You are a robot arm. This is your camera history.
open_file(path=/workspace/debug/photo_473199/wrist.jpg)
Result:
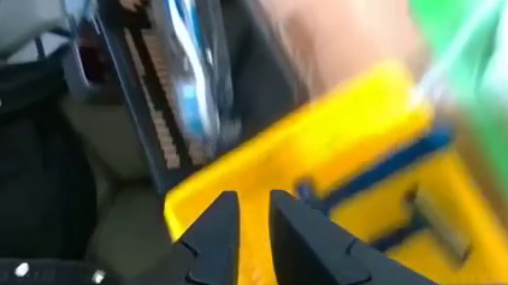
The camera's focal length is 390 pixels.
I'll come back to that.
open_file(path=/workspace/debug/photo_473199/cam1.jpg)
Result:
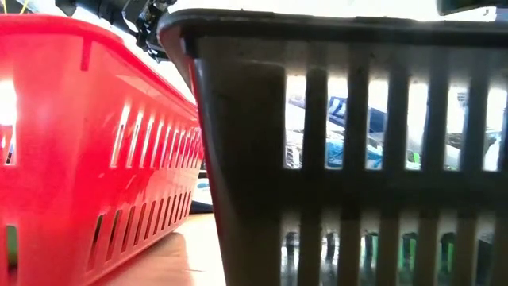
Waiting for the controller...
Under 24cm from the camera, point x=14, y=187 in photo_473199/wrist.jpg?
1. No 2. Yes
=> 1. No
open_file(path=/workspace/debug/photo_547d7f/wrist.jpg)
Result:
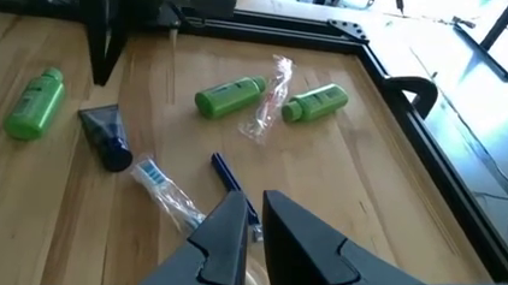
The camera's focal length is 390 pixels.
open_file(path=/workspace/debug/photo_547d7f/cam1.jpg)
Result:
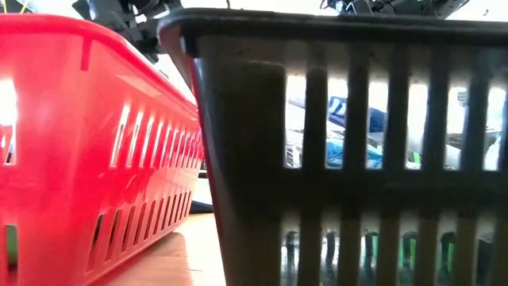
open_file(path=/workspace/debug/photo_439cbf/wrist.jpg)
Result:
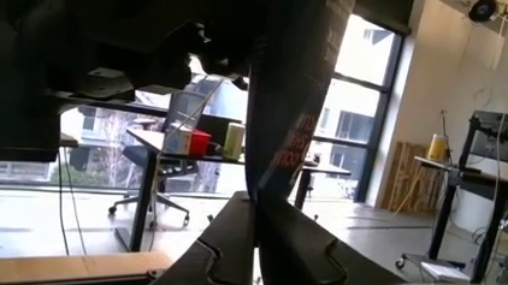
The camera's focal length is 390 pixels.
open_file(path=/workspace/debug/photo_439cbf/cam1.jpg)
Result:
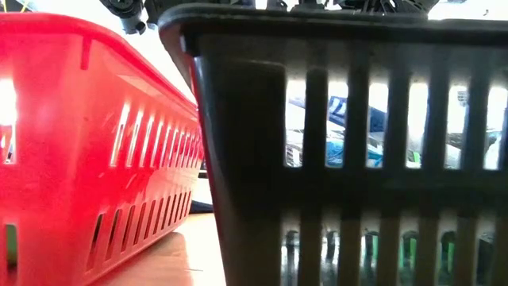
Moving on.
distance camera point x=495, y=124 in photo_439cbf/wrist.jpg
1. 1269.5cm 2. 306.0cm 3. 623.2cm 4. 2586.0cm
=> 2. 306.0cm
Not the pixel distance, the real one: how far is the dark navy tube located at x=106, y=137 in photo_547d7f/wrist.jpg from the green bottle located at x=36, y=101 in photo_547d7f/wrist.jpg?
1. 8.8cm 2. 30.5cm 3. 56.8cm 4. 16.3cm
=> 1. 8.8cm
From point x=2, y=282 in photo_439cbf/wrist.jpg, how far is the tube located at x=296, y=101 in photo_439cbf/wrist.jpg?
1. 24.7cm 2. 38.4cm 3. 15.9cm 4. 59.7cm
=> 4. 59.7cm
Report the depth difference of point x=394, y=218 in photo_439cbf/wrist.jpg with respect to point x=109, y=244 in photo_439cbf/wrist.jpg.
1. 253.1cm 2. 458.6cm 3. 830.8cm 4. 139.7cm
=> 1. 253.1cm
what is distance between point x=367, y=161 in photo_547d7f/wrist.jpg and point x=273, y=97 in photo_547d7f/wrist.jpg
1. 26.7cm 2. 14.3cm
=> 2. 14.3cm
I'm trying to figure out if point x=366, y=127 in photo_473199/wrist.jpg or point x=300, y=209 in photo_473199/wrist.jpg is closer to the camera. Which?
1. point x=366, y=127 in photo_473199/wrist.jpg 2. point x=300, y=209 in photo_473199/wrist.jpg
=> 2. point x=300, y=209 in photo_473199/wrist.jpg
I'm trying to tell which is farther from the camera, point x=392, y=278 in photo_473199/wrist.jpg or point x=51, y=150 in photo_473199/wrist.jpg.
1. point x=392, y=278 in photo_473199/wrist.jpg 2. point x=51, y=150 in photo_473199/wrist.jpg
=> 2. point x=51, y=150 in photo_473199/wrist.jpg
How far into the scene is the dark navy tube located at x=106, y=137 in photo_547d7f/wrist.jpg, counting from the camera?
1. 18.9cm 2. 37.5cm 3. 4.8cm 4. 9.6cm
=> 2. 37.5cm
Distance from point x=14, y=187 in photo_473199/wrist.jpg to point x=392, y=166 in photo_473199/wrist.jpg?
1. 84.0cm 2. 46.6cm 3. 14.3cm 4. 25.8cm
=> 2. 46.6cm
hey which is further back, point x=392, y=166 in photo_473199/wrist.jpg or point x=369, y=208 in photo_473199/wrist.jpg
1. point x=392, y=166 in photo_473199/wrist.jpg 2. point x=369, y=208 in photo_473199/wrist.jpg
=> 2. point x=369, y=208 in photo_473199/wrist.jpg
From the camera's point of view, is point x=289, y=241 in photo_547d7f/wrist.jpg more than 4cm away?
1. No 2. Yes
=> 2. Yes
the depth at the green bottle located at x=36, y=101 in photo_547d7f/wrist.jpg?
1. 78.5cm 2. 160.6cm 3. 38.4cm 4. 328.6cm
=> 3. 38.4cm
